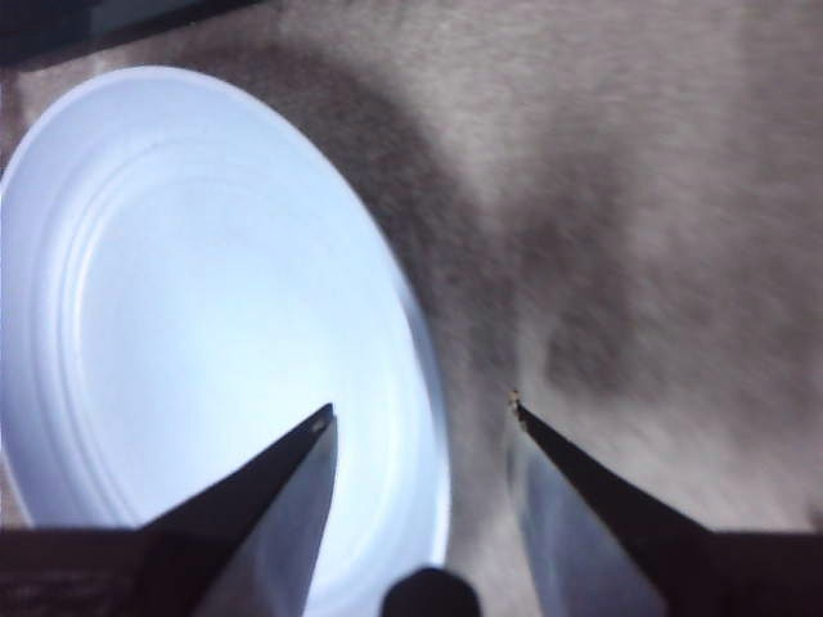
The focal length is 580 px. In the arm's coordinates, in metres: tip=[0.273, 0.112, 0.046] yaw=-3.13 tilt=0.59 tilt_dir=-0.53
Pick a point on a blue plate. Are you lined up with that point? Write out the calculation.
Blue plate: at (193, 295)
Where the gripper would land: (497, 406)
Offset right in the picture ~ -0.109 m
Offset up in the picture ~ 0.026 m
Picture right, in the arm's axes = (cos(yaw), sin(yaw)) = (cos(-3.13), sin(-3.13)) = (-1.000, -0.012)
Picture up, in the arm's axes = (-sin(yaw), cos(yaw)) = (0.012, -1.000)
Move = offset right * picture right + offset up * picture up = -0.109 * (-1.000, -0.012) + 0.026 * (0.012, -1.000) = (0.109, -0.025) m
Target = tip + move = (0.273, 0.112) + (0.109, -0.025) = (0.382, 0.087) m
Length of the move = sqrt(0.109**2 + (-0.025)**2) = 0.112 m
Lined up (within 0.02 m)? 0.112 >= 0.02, so no
